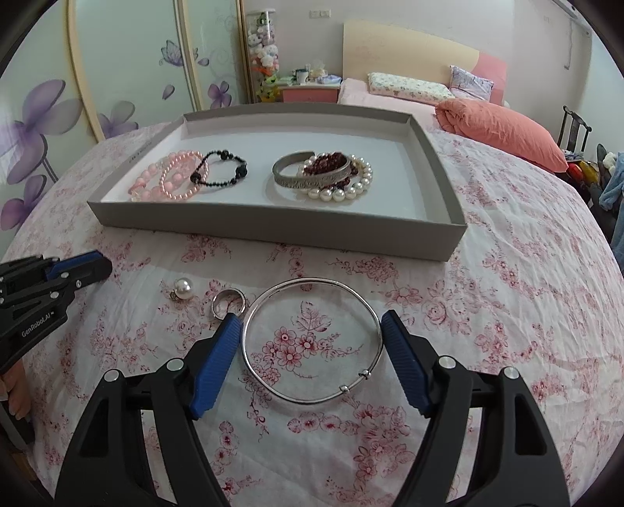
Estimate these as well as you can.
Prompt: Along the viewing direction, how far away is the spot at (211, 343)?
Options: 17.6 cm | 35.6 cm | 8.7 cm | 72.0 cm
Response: 8.7 cm

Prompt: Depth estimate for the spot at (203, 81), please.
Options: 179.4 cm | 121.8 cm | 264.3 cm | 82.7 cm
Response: 121.8 cm

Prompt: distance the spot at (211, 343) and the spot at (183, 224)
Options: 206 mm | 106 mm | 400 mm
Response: 106 mm

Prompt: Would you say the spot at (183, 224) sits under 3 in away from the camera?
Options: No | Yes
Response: No

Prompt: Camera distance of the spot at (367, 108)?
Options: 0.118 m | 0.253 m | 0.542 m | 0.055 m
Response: 0.253 m

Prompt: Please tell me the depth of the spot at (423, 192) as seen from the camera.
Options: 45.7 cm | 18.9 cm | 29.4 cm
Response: 18.9 cm

